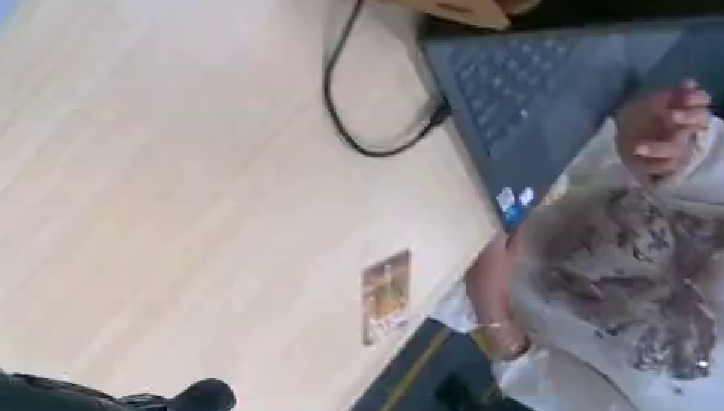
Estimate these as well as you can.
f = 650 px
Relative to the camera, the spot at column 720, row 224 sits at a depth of 81.6 cm.
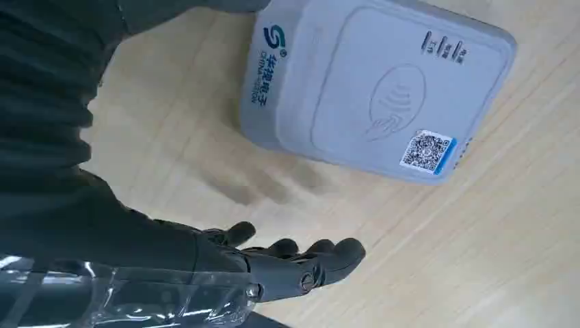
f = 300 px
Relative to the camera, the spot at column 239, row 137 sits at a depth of 17.7 cm.
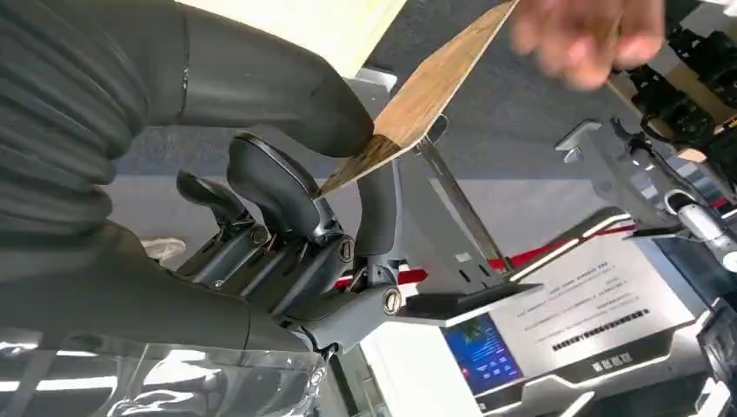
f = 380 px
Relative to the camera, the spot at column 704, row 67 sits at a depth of 154.5 cm.
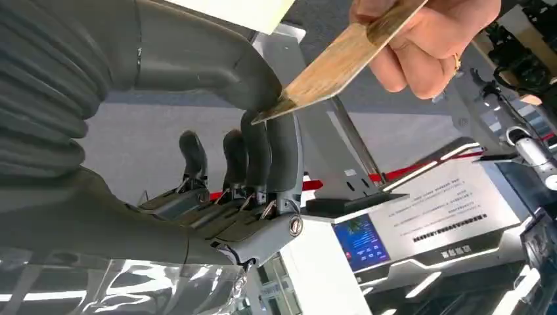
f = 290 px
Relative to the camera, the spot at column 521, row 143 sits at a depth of 150.0 cm.
